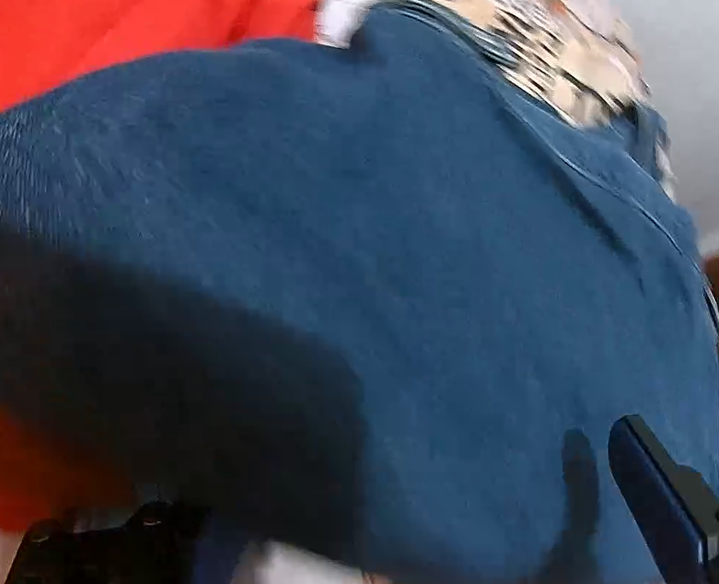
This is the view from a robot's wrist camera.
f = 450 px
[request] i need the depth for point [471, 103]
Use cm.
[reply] I'd say 12.5 cm.
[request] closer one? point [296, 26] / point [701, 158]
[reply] The nearer one is point [296, 26].
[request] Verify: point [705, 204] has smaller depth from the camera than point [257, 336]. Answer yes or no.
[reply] No
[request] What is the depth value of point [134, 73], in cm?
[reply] Approximately 7.6 cm.
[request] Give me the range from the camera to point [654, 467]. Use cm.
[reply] Approximately 7.3 cm.
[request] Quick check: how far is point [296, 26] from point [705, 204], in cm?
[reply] Straight line: 205.4 cm.
